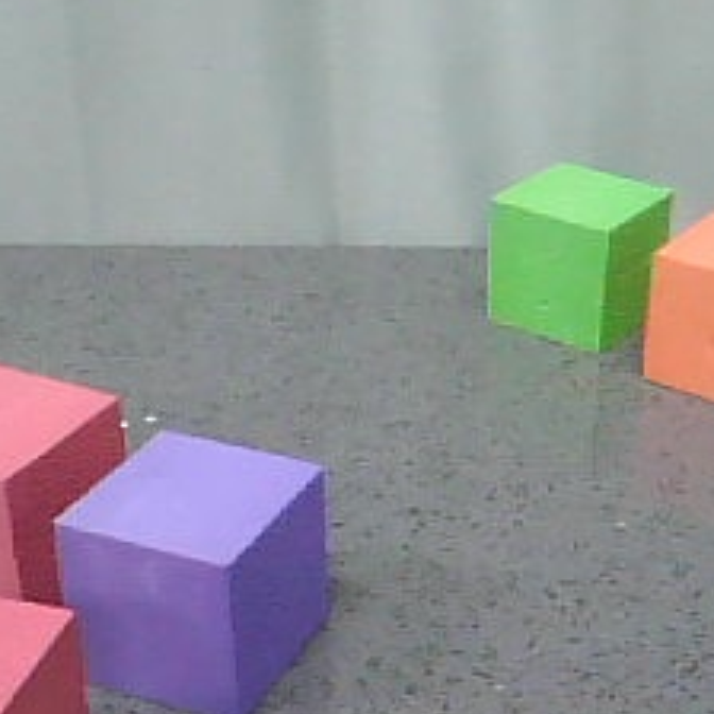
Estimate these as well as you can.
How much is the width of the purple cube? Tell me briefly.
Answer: Edge to edge, the purple cube spans 90 millimeters.
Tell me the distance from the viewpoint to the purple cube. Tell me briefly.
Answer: In this image, the depth of the purple cube is roughly 453 millimeters.
